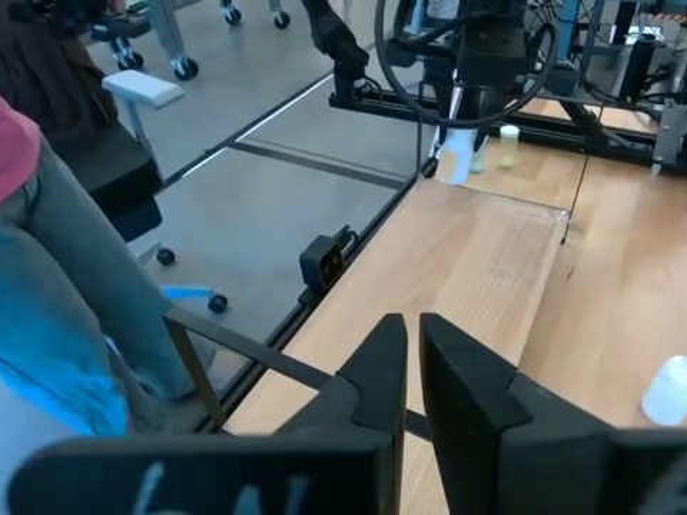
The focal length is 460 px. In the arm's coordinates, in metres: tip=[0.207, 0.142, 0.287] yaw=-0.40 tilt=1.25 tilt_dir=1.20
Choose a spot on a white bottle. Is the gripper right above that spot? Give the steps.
White bottle: pixel (673, 389)
Where the gripper would land: below the image
Offset right in the image ≈ 0.210 m
Offset up in the image ≈ 0.145 m
Image right, in the arm's axes = (cos(yaw), sin(yaw)) = (cos(-0.40), sin(-0.40)) = (0.921, -0.389)
Image up, in the arm's axes = (-sin(yaw), cos(yaw)) = (0.389, 0.921)
Move = offset right × image right + offset up × image up = 0.210 × (0.921, -0.389) + 0.145 × (0.389, 0.921) = (0.250, 0.052) m
New position = tip + move = (0.207, 0.142) + (0.250, 0.052) = (0.457, 0.194) m
Length of the move = √(0.250² + 0.052²) = 0.255 m
Lined up (within 0.02 m)? 0.255 ≥ 0.02, so no
